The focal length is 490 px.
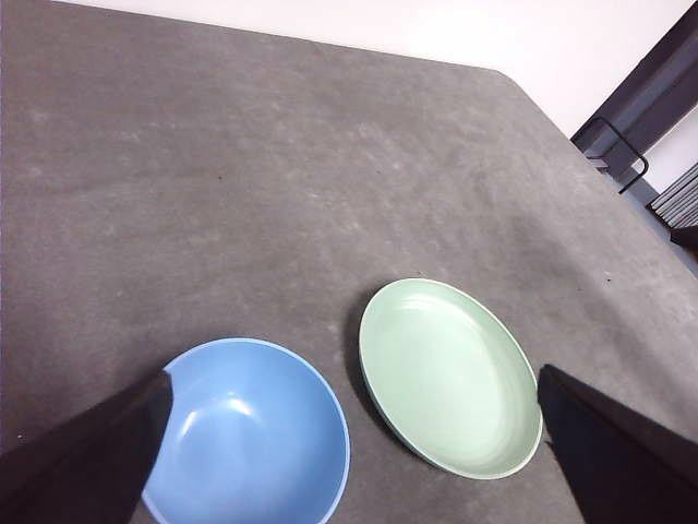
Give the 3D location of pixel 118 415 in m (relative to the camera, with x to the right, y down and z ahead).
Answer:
(-0.047, 0.030, 0.098)

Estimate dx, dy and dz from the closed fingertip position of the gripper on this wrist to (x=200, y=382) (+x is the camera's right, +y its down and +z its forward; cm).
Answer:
(-11.0, 5.4, 22.2)

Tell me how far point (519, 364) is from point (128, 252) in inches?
15.43

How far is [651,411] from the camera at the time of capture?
0.604 metres

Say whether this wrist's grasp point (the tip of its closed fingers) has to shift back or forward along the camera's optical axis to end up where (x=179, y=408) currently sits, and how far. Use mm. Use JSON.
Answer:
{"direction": "forward", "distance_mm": 215}

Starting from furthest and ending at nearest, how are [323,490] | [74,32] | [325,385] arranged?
1. [74,32]
2. [325,385]
3. [323,490]

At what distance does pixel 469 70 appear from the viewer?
105.6cm

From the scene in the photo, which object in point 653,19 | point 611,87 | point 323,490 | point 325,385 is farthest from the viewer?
point 611,87

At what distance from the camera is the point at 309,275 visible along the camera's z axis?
1.599 ft

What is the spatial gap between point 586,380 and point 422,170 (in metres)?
0.346

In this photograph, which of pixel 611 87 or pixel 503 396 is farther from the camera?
pixel 611 87

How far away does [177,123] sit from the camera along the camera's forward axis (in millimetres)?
537

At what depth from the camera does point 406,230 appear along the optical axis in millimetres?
605

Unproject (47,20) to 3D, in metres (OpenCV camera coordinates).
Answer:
(-0.342, -0.268, 0.546)

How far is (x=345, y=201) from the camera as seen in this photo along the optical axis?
0.588 metres

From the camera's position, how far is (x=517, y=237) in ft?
2.351

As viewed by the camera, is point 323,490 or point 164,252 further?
point 164,252

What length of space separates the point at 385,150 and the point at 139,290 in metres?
0.414

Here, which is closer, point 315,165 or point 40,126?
point 40,126

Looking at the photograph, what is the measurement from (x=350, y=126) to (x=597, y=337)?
436mm

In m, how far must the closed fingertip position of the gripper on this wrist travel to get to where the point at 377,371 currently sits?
0.324

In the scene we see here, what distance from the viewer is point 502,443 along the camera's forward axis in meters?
0.461

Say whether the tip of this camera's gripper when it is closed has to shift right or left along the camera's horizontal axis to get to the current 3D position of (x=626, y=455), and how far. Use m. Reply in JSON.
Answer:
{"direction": "right", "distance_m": 0.046}

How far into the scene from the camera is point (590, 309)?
685mm

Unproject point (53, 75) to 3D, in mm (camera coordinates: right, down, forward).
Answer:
(-304, -187, 498)

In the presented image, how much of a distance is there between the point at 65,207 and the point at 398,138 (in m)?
0.467

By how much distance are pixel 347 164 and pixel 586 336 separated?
1.242 ft
